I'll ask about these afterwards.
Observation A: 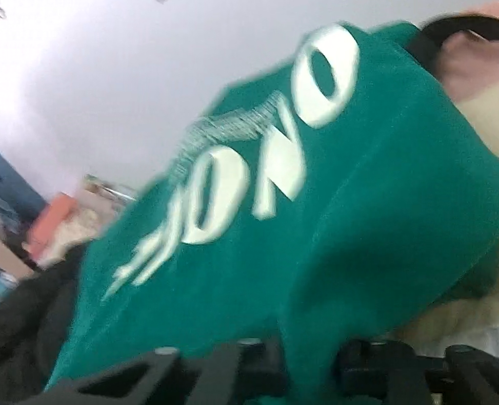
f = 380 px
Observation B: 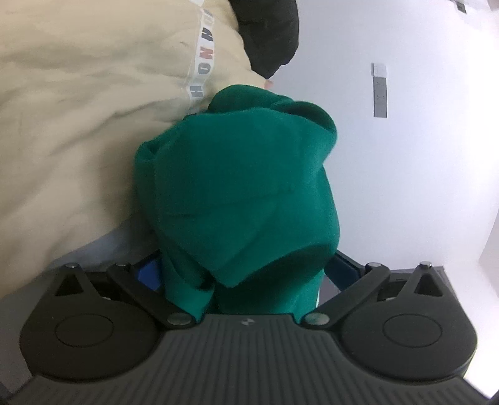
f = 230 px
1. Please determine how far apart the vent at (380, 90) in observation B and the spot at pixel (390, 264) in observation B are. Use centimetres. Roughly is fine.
144 centimeters.
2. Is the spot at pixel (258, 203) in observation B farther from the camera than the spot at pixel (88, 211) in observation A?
No.
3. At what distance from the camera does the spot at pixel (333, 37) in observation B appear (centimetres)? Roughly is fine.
106 centimeters.
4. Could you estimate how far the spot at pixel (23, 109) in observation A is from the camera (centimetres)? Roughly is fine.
180 centimeters.
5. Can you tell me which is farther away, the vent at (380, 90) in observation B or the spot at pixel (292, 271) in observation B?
The vent at (380, 90) in observation B.
